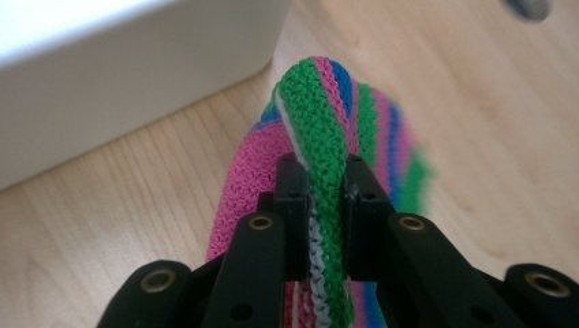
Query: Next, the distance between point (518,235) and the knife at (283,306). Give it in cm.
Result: I can't spot any knife.
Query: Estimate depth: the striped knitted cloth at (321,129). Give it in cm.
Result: 9.3 centimeters or so.
